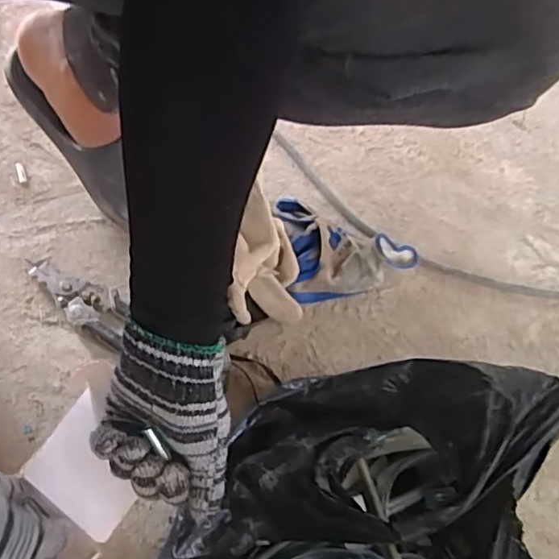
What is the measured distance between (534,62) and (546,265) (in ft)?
1.397

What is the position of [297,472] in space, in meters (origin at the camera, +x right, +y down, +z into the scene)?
(0.014, 0.149, 0.428)

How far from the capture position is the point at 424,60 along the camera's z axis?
36.2 cm

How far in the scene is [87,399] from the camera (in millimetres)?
483

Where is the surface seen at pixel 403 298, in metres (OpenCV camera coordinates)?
(0.136, 0.027, 0.681)

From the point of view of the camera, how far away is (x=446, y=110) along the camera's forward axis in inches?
16.10

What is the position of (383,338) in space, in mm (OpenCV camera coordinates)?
(109, 68, 642)

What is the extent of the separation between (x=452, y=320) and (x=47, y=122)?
1.631ft

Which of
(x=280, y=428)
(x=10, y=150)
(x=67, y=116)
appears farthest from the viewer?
(x=10, y=150)

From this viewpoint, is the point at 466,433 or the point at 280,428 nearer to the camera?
the point at 466,433

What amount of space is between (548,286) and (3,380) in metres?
0.612

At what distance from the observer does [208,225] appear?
382mm

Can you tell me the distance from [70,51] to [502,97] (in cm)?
38.2

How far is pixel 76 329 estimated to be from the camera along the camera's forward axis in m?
0.578

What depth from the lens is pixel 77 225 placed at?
669 mm

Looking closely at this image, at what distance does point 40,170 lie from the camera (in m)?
0.709

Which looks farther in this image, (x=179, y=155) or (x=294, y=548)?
(x=294, y=548)

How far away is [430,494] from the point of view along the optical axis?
1.623ft

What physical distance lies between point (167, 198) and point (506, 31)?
7.87 inches

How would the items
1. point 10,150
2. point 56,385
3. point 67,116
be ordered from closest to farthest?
point 56,385, point 67,116, point 10,150

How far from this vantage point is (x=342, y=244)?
68.4cm

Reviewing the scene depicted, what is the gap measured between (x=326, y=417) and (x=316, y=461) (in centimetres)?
6.3

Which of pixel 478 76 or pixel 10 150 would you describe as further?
pixel 10 150
